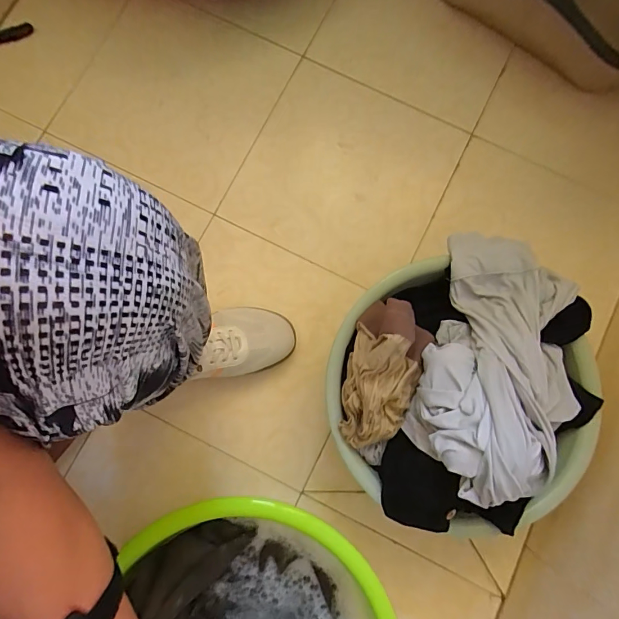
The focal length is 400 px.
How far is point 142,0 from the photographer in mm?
680

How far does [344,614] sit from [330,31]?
2.745ft

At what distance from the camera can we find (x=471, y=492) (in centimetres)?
37.1

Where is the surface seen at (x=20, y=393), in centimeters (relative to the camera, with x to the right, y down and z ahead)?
(-11.6, 3.4, 16.1)

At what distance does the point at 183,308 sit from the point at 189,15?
0.725m

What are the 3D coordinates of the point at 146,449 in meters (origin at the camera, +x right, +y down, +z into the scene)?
(-0.227, 0.195, 0.555)

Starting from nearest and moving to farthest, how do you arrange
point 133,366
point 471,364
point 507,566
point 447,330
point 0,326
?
1. point 0,326
2. point 133,366
3. point 471,364
4. point 447,330
5. point 507,566

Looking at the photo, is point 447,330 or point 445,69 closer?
point 447,330

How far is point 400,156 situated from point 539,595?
0.623m

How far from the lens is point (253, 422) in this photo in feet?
1.868

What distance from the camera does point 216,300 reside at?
58.5 cm

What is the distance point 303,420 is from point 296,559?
168 mm

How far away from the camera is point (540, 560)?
510 mm

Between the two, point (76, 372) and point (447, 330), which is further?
point (447, 330)

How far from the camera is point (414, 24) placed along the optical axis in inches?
28.23

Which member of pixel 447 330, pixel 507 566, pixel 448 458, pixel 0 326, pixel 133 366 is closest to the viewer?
pixel 0 326

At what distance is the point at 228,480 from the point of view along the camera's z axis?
554mm

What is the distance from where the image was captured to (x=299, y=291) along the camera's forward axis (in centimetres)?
59.5

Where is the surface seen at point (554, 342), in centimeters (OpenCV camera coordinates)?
(28.4, 3.9, 46.3)

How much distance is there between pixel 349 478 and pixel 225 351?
248 millimetres

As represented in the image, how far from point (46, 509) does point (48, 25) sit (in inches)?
30.84

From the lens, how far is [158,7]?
69.3 cm

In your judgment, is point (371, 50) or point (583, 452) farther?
point (371, 50)
